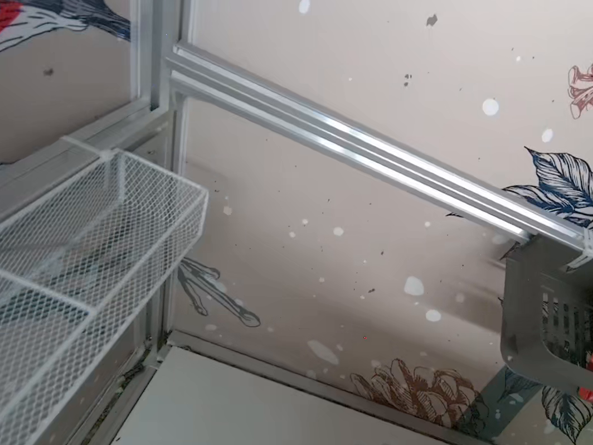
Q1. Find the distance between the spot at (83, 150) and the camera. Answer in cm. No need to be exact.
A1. Approximately 34 centimeters.

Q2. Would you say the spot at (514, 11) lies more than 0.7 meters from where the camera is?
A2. no

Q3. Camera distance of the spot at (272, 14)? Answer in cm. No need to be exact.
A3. The depth is 38 centimeters.

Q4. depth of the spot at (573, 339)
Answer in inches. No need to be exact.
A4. Looks like 14 inches.

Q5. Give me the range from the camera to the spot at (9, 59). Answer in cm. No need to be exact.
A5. 29 centimeters or so.

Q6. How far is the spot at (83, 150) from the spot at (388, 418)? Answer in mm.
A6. roughly 569 millimeters

